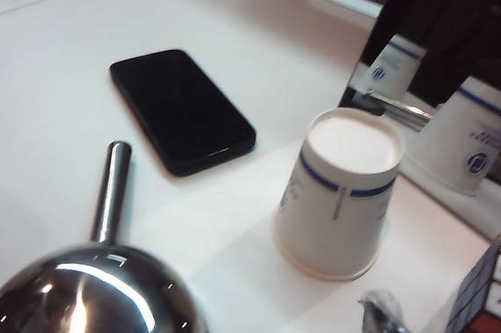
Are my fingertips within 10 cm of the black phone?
nope

